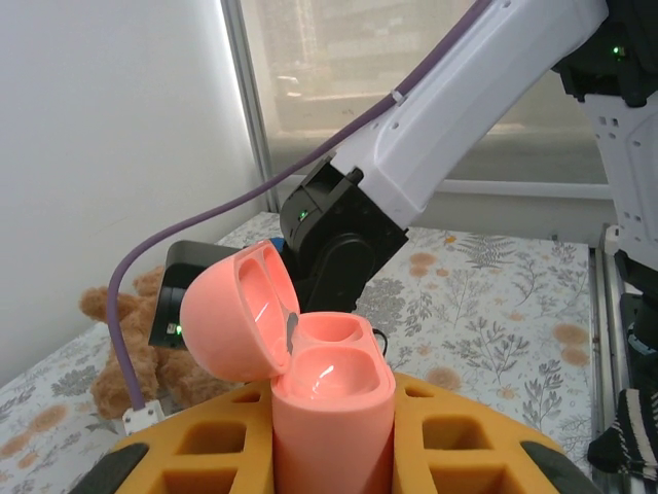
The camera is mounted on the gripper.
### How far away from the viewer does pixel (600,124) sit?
32 cm

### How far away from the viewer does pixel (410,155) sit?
25 cm

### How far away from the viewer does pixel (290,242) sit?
27 cm

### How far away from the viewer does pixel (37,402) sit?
53 cm

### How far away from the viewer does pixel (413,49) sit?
79 cm

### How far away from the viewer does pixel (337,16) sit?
82 cm

